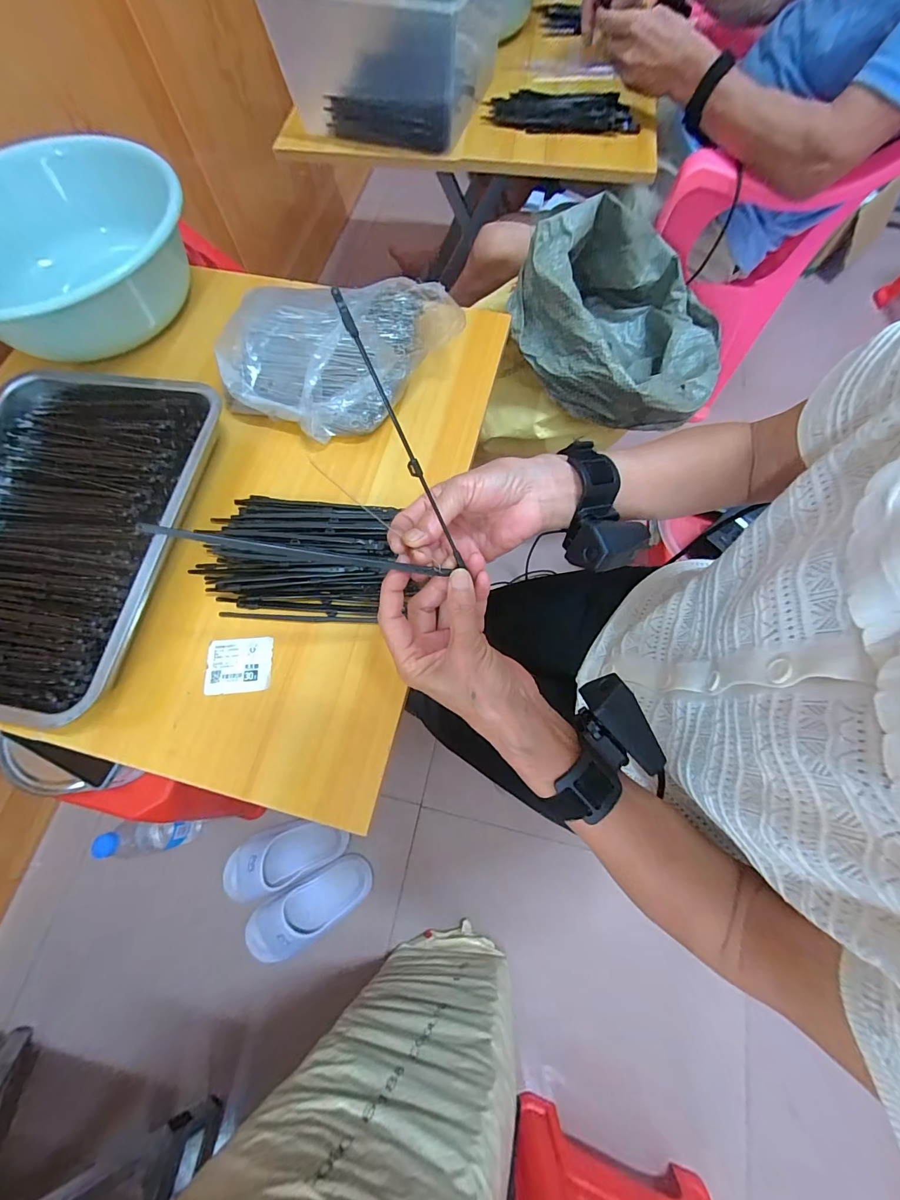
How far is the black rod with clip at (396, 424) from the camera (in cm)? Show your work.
Endpoints: (332, 287), (461, 569)
True span ≈ 17.7 cm
Apparent span = √((461 - 332)² + (569 - 287)²) = 310 px
Focal length ≈ 410 px
Distance from the camera = focal length · true span / apparent span = 410 · 17.7 / 310 = 23.4 cm
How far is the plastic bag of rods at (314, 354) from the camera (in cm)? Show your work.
Endpoints: (215, 346), (461, 330)
True span ≈ 27.7 cm
Apparent span = √((461 - 215)² + (346 - 330)²) = 247 px
Distance from the camera = focal length · true span / apparent span = 410 · 27.7 / 247 = 46.0 cm
